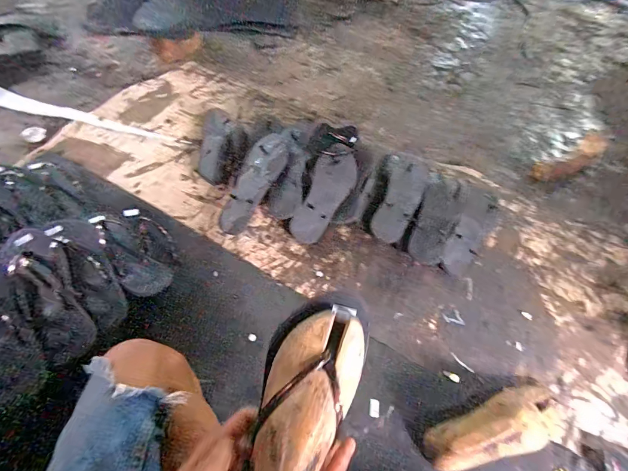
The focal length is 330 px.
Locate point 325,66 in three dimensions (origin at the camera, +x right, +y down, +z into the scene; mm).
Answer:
(40, -566, 1119)

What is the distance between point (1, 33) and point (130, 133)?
571mm

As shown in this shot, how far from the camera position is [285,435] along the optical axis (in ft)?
0.95

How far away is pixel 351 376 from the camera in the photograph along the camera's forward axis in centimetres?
31.3

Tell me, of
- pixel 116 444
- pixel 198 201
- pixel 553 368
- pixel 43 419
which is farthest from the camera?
pixel 198 201

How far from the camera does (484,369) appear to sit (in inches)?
23.14

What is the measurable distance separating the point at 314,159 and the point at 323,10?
90.1cm

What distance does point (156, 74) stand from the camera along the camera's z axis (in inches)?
40.11

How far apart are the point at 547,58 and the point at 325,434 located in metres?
1.43

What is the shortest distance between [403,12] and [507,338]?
4.203ft

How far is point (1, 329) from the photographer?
0.48m

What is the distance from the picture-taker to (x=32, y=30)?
1035mm

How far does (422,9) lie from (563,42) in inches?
20.85

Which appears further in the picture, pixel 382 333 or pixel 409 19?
pixel 409 19

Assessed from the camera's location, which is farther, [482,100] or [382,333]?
[482,100]

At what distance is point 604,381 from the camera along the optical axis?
603 mm

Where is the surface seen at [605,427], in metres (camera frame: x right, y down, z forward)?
(0.483, 0.318, 0.553)

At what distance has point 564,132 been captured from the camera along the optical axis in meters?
0.99

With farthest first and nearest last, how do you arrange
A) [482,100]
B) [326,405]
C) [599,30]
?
[599,30] → [482,100] → [326,405]

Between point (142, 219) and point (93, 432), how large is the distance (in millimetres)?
403

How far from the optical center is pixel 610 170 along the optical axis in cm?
82.3

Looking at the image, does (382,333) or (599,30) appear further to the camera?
(599,30)

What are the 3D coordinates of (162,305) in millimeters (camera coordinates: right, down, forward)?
(-260, 120, 574)
